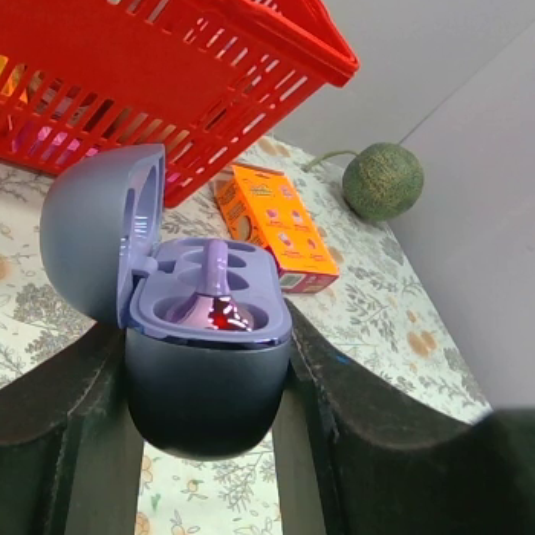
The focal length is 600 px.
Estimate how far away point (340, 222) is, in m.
0.893
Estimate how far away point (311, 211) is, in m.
0.855
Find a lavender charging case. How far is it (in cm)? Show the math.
Pixel: (204, 387)
Edge pixels: (95, 156), (261, 438)
Span in pixels = √((261 - 95)² + (438 - 156)²) = 327 px
Real span ≈ 5.3 cm
Distance = focal length · real span / span in pixels = 600 · 5.3 / 327 = 9.7 cm
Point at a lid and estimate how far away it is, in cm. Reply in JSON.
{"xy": [101, 208], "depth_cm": 8.7}
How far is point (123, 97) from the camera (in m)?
0.485
